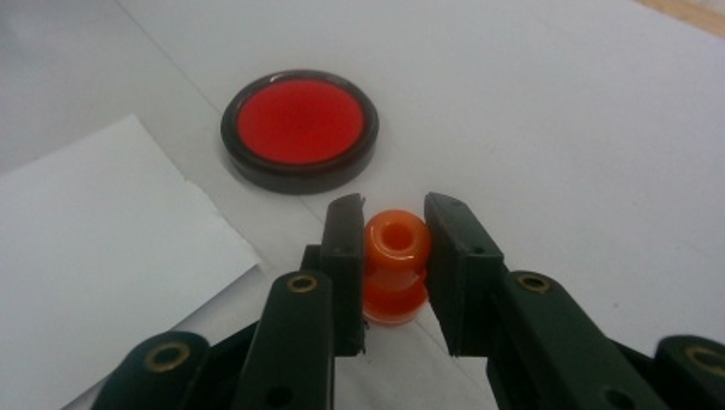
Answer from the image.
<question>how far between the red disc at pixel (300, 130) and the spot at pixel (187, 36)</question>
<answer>11.8 cm</answer>
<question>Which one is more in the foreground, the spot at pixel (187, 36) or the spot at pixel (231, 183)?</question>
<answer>The spot at pixel (231, 183)</answer>
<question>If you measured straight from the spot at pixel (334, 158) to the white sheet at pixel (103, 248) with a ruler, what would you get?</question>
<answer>9.2 cm</answer>
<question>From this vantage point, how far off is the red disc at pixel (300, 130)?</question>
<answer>16.1 cm</answer>
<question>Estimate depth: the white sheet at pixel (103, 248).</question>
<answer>13.6 cm</answer>
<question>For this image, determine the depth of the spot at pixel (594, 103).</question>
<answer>20.1 cm</answer>
